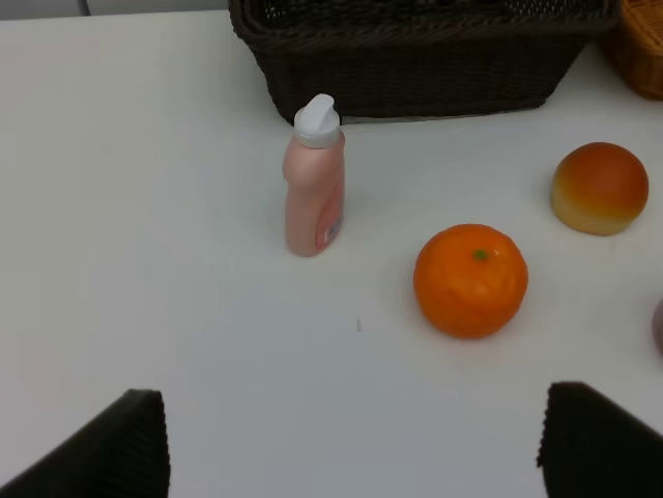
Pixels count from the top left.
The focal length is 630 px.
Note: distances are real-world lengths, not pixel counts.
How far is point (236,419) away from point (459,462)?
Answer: About 133 mm
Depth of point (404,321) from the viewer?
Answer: About 423 mm
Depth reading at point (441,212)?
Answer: About 481 mm
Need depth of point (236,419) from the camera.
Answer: About 378 mm
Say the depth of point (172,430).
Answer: About 373 mm
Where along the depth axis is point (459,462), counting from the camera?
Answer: About 366 mm
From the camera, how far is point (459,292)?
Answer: About 383 mm
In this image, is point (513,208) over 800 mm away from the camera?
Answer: No
